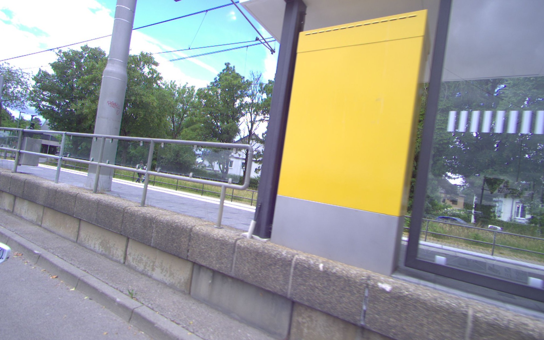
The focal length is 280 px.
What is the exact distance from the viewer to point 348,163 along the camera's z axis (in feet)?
7.78

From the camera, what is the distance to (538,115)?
1.87 metres

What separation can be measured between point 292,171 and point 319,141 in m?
0.37

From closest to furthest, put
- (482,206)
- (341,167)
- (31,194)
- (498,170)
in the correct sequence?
(341,167) < (31,194) < (498,170) < (482,206)

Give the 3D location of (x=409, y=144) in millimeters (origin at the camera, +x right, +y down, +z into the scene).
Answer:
(1045, -246, 2136)

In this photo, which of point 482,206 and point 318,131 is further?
point 482,206

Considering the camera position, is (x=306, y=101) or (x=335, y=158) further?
(x=306, y=101)

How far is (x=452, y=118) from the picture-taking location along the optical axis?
1991 mm

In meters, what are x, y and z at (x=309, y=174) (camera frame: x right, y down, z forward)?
(0.33, -0.03, 2.56)

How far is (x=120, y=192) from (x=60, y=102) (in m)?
35.4

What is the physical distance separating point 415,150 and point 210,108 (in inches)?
1068

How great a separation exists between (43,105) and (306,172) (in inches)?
1558

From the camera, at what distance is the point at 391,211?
2.15 metres

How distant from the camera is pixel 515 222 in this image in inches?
1338

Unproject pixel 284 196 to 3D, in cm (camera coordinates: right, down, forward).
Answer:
(11, 17, 266)

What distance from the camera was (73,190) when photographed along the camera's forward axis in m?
4.53

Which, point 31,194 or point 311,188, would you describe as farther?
point 31,194

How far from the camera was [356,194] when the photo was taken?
7.57 ft

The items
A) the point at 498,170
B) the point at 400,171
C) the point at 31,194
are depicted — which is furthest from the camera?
the point at 498,170

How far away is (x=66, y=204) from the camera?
420 centimetres

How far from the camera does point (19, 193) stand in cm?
499

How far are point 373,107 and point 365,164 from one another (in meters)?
0.45

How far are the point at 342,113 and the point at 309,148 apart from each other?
0.41 meters
